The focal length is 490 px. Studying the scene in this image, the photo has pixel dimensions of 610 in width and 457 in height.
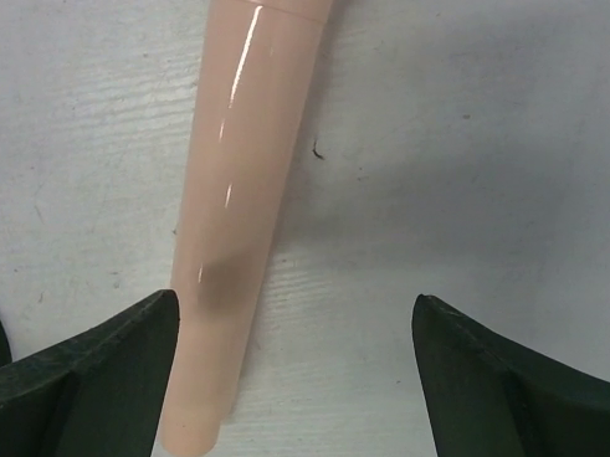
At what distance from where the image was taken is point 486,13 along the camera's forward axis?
16.4 cm

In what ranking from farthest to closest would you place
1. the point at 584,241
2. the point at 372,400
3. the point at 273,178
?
the point at 372,400, the point at 584,241, the point at 273,178

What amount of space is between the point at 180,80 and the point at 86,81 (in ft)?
0.12

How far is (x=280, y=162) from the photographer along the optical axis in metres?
0.15

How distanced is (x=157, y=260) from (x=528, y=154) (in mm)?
148

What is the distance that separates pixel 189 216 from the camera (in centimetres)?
16.7

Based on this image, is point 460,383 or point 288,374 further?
point 288,374

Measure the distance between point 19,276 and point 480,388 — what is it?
196 millimetres

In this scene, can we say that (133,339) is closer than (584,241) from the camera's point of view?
Yes

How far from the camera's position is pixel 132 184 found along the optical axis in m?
0.19

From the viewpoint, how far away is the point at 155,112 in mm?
184

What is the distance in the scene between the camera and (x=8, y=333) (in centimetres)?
21.7

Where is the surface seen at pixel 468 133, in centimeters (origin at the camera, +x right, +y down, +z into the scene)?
(5.8, -3.4, 17.5)

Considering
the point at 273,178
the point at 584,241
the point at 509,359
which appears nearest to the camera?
the point at 509,359

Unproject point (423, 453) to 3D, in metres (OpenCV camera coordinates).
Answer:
(0.052, 0.100, 0.214)

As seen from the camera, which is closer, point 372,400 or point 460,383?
point 460,383

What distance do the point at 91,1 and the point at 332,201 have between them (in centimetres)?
11.3

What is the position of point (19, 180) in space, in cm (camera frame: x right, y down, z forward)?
(-11.6, -1.9, 19.7)

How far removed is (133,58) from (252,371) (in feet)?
0.44

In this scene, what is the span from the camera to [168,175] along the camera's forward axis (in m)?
0.19

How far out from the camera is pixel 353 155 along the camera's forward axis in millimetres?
181

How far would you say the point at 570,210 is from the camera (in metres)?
0.18

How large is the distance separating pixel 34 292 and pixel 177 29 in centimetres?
12.7
